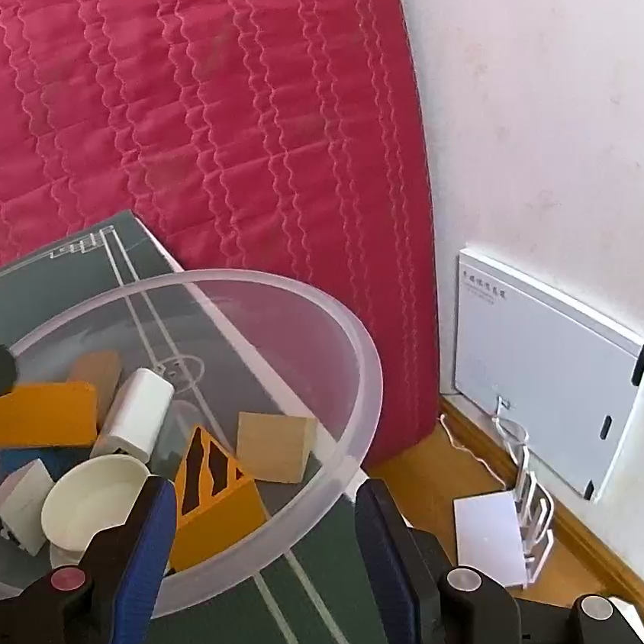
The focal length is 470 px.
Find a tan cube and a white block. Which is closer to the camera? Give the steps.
Tan cube: at (271, 442), depth ≈ 19.2 cm
White block: at (13, 511), depth ≈ 16.3 cm
Comparison: 16.3 < 19.2
Closer to the camera: white block
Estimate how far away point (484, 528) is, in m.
0.82
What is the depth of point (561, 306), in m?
0.59
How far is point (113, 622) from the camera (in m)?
0.07
